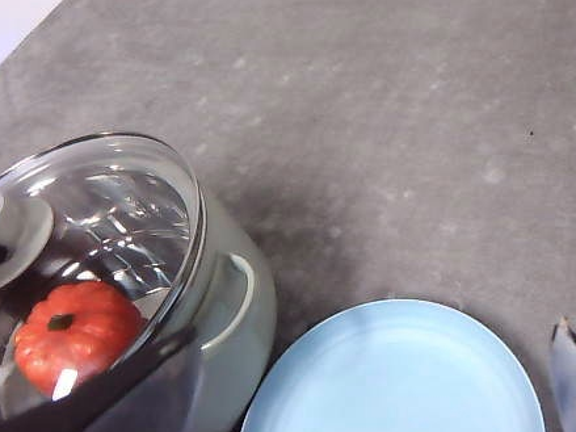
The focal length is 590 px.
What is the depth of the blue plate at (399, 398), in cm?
39.1
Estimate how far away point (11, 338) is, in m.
0.462
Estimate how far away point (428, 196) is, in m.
0.516
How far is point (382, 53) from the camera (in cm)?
65.5
